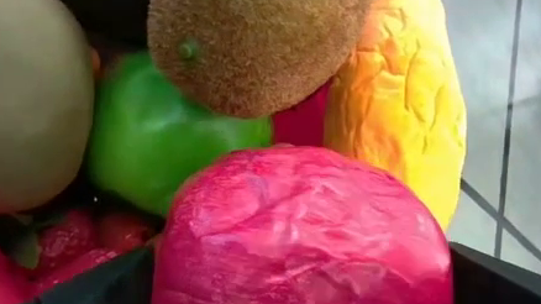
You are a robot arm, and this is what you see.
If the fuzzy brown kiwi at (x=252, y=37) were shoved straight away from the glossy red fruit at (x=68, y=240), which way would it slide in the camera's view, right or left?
right

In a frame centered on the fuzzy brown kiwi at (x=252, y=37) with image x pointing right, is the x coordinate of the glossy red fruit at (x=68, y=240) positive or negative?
negative

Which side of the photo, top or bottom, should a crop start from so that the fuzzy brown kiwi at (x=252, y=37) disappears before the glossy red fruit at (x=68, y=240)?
top

